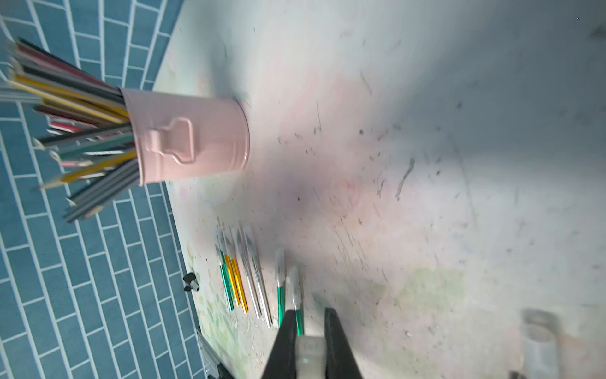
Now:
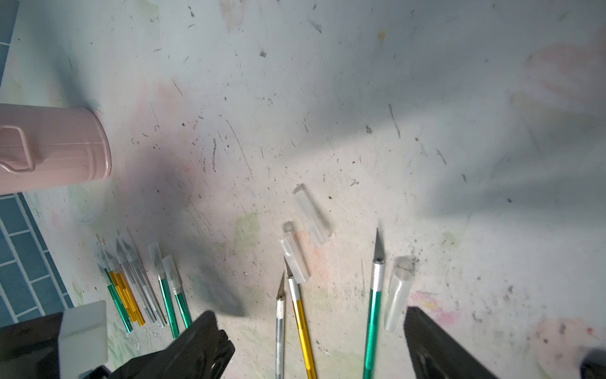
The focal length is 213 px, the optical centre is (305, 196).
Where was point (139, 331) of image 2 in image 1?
[240, 314]
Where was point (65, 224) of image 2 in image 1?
[190, 198]
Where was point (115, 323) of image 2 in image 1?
[218, 296]
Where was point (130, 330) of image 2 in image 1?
[231, 308]
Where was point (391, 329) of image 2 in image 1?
out of view
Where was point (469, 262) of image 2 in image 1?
out of view
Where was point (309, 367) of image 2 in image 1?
out of view
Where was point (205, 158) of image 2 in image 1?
[386, 179]
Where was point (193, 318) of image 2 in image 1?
[308, 337]
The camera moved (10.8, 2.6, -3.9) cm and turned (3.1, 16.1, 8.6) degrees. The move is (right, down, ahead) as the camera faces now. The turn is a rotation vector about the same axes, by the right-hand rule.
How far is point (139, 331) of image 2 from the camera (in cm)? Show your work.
In image 1: (240, 314)
Lens distortion: small, but non-square pixels can throw off triangulation
Depth by eye ≈ 39.3 cm
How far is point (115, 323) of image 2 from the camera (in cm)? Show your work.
In image 1: (218, 296)
Lens distortion: small, but non-square pixels can throw off triangulation
Depth by eye ≈ 44.4 cm
